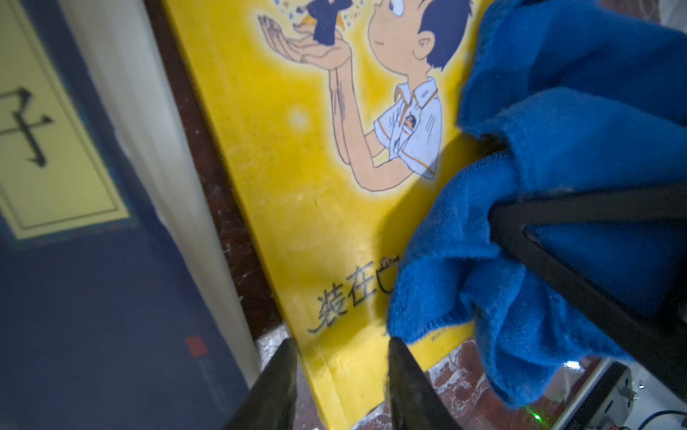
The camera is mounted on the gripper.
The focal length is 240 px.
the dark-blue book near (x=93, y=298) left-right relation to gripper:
left
